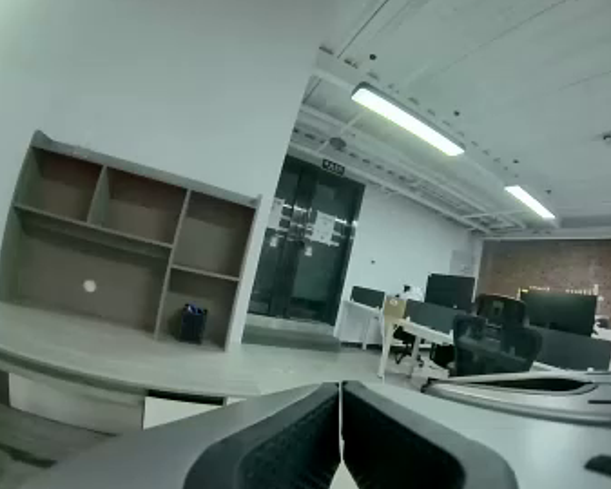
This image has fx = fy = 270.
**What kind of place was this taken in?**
It's an indoor office with workstations.

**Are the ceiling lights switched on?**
Yes, the ceiling lights are on.

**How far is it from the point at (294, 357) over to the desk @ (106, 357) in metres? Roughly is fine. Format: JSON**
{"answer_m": 2.8}

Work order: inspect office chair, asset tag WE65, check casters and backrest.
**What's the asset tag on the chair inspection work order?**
WE65

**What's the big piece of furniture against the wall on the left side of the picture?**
A desk with a shelf hutch

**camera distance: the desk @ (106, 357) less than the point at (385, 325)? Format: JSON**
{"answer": true}

